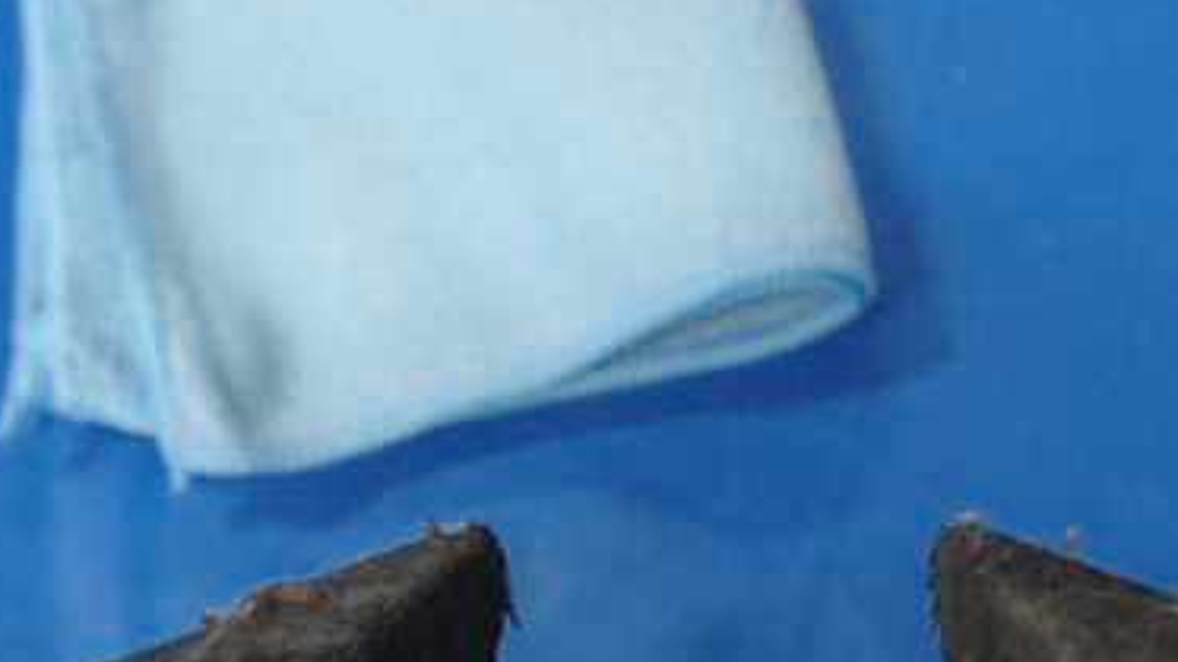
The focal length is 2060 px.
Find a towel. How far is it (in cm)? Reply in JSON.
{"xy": [429, 109], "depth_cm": 37.6}
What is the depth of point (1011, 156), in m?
0.378
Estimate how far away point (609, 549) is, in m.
0.343
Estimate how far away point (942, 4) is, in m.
0.396
